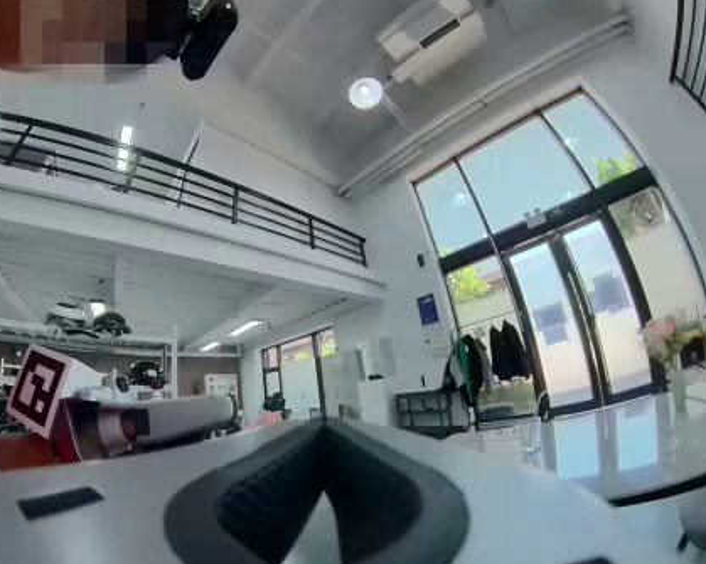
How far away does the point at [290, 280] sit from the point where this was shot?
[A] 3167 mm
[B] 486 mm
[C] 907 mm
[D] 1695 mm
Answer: A
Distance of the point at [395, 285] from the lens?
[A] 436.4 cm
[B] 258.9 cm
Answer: A
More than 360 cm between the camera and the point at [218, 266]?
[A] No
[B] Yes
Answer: A
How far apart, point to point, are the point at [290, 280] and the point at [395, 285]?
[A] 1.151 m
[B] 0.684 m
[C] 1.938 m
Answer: C
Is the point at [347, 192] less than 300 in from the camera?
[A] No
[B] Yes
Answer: B
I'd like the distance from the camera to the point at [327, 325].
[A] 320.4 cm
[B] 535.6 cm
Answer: B
